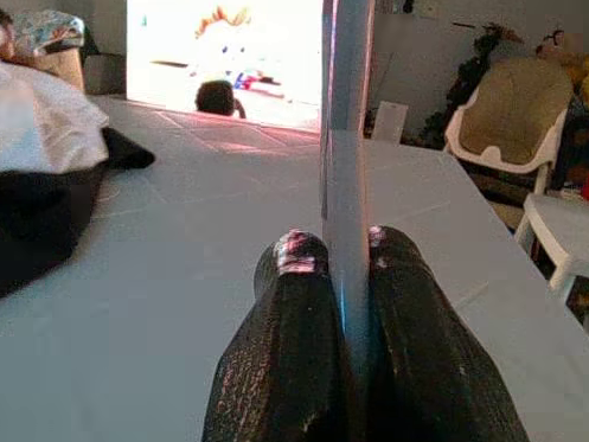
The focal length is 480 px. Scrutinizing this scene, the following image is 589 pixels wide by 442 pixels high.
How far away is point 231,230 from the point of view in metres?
0.381

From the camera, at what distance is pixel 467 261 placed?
1.309 ft

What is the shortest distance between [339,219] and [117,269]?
0.249 m

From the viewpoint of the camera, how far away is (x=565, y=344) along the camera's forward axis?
0.996ft

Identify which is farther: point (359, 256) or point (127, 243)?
point (127, 243)

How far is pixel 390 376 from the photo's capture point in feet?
0.204

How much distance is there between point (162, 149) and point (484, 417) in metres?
0.521

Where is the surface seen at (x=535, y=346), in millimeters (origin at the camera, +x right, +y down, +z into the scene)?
(149, 78, 295)

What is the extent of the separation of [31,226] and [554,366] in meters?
0.320

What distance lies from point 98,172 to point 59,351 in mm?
214

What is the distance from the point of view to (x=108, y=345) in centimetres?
23.7

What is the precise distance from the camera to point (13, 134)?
312 millimetres

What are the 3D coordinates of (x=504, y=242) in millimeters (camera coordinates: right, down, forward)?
(200, 20, 454)

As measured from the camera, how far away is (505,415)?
60 millimetres

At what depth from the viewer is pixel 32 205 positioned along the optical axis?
302mm

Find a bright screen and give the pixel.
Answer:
(223, 38)

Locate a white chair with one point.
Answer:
[512,117]

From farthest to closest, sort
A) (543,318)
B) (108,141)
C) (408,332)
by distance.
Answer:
1. (108,141)
2. (543,318)
3. (408,332)

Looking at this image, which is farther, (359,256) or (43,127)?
(43,127)
